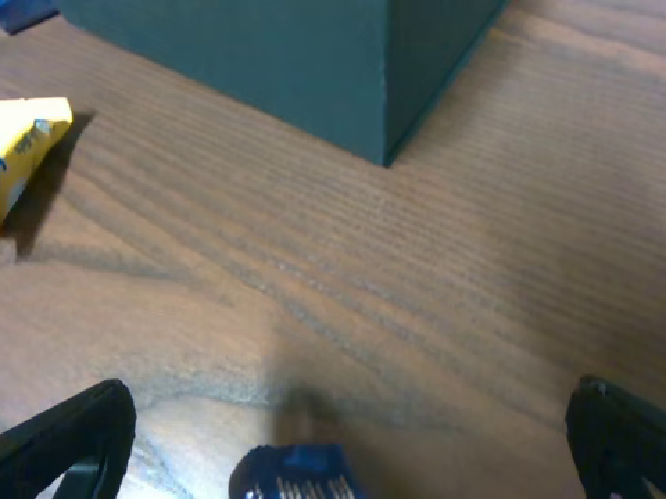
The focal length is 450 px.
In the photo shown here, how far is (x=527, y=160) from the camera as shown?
0.183 metres

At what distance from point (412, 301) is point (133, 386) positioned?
0.328ft

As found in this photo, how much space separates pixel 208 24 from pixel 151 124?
5.7cm

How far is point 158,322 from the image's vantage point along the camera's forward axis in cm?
16.5

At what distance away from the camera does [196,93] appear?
21.8cm

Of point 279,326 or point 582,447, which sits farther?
point 279,326

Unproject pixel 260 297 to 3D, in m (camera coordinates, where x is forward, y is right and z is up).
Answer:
(0.166, -0.026, -0.017)

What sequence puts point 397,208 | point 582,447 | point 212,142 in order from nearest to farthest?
point 582,447
point 397,208
point 212,142

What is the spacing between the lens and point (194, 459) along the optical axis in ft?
0.465

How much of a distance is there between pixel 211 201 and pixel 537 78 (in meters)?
0.157

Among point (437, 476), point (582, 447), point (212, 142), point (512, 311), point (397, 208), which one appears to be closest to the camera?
point (582, 447)

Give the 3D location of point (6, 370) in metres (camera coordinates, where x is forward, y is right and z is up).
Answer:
(0.161, -0.115, -0.043)

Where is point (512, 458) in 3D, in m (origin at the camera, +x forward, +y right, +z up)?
(0.133, 0.054, -0.063)

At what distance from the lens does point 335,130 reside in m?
0.186

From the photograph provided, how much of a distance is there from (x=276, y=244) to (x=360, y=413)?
7.0cm

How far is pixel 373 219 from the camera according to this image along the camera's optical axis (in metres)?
0.176

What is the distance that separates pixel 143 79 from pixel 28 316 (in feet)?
0.408

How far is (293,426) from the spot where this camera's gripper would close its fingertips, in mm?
56

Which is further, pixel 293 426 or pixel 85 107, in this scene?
pixel 85 107

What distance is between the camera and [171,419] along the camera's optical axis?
0.486 ft

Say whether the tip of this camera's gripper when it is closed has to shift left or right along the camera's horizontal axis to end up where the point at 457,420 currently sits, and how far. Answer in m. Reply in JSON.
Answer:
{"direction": "right", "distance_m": 0.036}

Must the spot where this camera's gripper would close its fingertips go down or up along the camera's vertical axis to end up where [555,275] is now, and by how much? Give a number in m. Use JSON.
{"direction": "up", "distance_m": 0.025}

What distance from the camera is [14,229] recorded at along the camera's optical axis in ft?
0.622

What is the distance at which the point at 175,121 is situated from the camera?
0.210m

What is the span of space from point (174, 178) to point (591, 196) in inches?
6.75

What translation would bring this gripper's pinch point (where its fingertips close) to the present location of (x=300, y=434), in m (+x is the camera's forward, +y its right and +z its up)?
(0.047, -0.013, -0.024)

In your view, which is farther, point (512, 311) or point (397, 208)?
point (397, 208)
